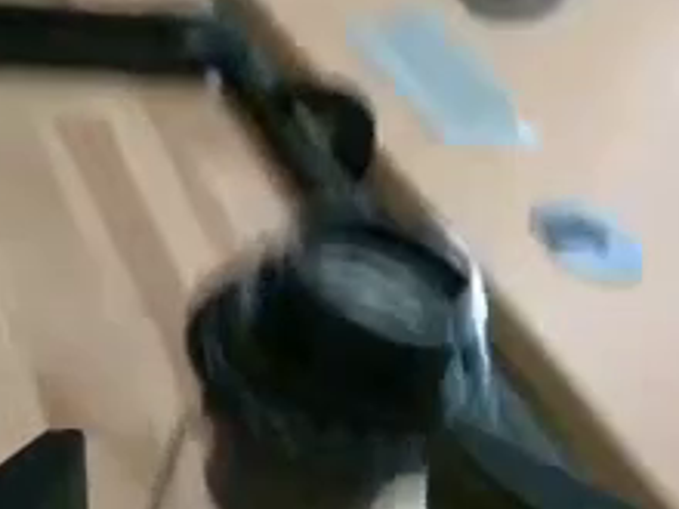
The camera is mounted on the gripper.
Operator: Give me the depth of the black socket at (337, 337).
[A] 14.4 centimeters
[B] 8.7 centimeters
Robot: [A] 14.4 centimeters
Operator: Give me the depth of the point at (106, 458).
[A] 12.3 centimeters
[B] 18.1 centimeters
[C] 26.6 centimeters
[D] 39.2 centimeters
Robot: [D] 39.2 centimeters
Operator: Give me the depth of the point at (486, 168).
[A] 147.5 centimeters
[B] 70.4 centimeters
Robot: [B] 70.4 centimeters
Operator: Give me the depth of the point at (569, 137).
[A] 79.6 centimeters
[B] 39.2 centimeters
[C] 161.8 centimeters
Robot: [A] 79.6 centimeters
